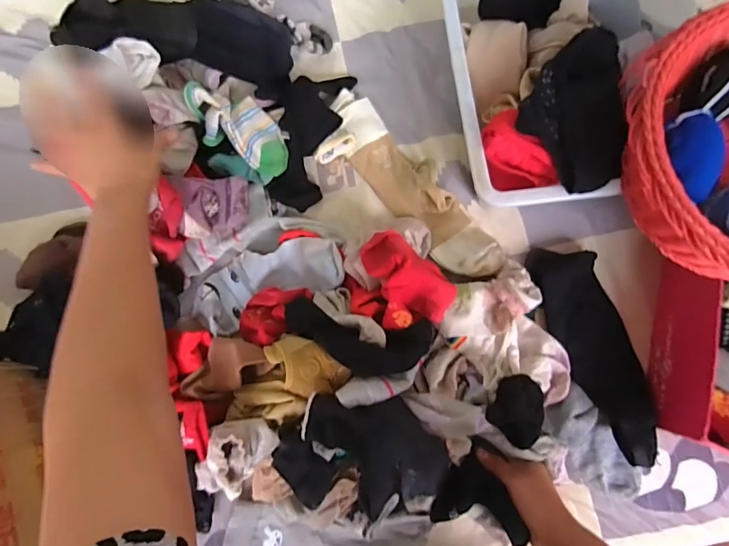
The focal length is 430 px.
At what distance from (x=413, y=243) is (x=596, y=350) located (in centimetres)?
24.5

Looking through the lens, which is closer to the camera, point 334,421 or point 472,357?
point 334,421

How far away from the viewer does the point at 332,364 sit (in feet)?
1.54

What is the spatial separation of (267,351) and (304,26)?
461 mm

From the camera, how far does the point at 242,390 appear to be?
0.49 m

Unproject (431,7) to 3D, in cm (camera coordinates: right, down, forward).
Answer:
(9.5, -37.7, 61.4)

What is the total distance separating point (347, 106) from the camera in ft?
1.89

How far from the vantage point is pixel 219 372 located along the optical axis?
49.7 cm

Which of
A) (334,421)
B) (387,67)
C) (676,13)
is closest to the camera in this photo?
(334,421)

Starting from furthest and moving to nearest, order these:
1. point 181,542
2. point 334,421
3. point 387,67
point 387,67 > point 334,421 > point 181,542

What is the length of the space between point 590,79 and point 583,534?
1.488 feet

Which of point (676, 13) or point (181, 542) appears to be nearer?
point (181, 542)

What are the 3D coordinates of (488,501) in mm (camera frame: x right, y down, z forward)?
(140, 257, 487)

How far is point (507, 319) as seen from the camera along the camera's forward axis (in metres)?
0.48

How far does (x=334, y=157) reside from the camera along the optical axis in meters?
0.57

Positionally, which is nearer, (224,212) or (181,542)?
(181,542)

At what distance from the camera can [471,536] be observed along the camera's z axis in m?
0.51

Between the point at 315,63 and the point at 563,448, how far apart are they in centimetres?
60.1

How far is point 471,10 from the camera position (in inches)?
21.50

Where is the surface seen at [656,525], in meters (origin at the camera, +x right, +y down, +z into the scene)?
(0.344, 0.297, 0.510)

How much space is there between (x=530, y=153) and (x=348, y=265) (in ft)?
0.78

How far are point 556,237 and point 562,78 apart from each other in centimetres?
20.9

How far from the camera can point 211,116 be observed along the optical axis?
1.740 ft
